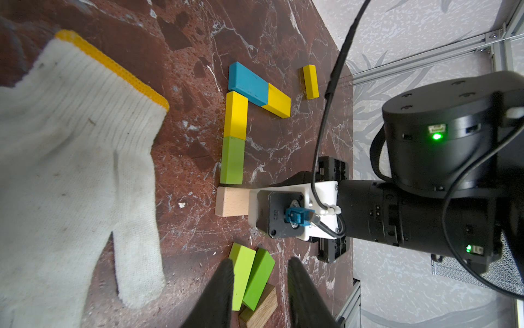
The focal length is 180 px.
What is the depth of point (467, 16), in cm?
47.7
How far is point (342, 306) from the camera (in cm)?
52.5
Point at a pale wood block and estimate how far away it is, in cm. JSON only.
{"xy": [232, 197], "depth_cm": 20.2}
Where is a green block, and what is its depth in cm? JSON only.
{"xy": [264, 262], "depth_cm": 24.2}
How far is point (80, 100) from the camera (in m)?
0.116
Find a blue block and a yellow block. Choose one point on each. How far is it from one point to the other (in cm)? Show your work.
Blue block: at (246, 82), depth ≈ 22.4 cm
Yellow block: at (279, 101), depth ≈ 27.8 cm
Difference in the image plane ≈ 4.6 cm
Depth difference = 27.8 - 22.4 = 5.4 cm
Distance = √(difference in the image plane² + depth difference²) = √(4.6² + 5.4²) = 7.1 cm
